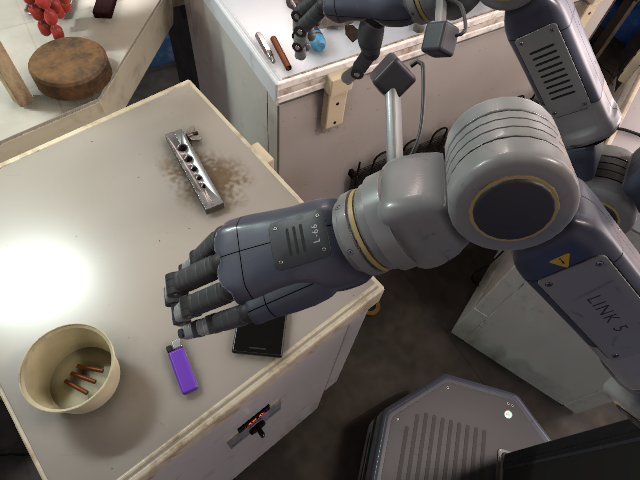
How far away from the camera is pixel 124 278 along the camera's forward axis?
2.392 feet

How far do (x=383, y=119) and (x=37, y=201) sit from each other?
0.773 meters

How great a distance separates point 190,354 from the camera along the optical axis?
67.8cm

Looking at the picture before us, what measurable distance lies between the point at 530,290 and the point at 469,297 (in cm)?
50.9

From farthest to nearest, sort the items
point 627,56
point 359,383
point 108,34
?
point 627,56
point 359,383
point 108,34

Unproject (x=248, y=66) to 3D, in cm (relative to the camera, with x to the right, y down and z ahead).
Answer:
(-15.1, -36.6, 99.9)

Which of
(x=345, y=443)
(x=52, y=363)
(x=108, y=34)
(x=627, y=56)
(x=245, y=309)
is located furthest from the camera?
(x=627, y=56)

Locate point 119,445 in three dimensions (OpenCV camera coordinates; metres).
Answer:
(-0.259, 0.265, 0.612)

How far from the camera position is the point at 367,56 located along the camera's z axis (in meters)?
0.557

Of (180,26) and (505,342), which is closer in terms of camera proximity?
(505,342)

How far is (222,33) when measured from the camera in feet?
3.491

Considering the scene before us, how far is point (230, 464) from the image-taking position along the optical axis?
1076 millimetres

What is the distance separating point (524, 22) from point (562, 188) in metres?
0.294

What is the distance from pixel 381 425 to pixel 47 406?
0.847 metres

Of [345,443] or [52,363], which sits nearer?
[52,363]

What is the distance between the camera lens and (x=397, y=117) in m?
0.318

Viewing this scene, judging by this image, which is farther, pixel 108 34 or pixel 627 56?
pixel 627 56

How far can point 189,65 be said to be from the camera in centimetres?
166.1

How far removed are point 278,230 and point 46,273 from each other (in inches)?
22.19

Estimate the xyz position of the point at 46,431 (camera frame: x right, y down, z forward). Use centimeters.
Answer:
(-35.4, 24.8, 61.4)

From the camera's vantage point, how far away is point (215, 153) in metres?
0.867

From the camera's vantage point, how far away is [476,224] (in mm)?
256

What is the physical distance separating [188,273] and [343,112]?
30.11 inches
